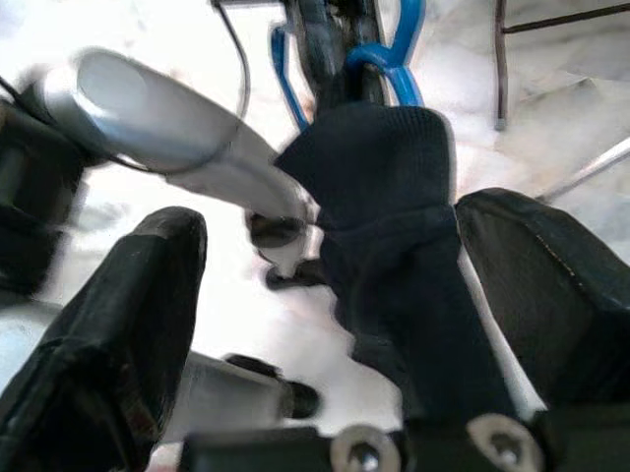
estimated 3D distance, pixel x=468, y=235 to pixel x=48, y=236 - 28 cm
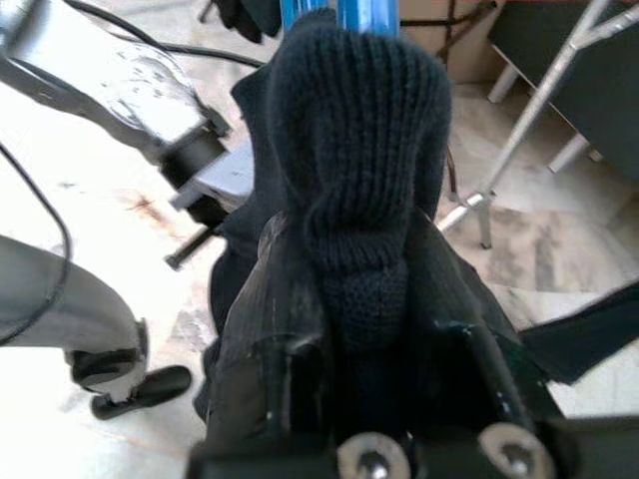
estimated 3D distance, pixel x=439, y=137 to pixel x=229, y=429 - 6 cm
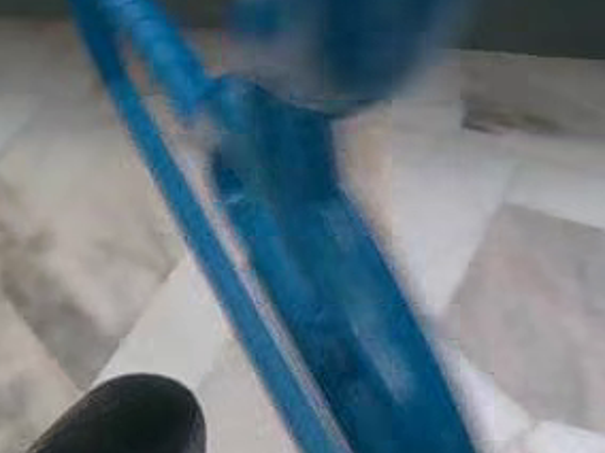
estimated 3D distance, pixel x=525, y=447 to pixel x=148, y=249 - 50 cm
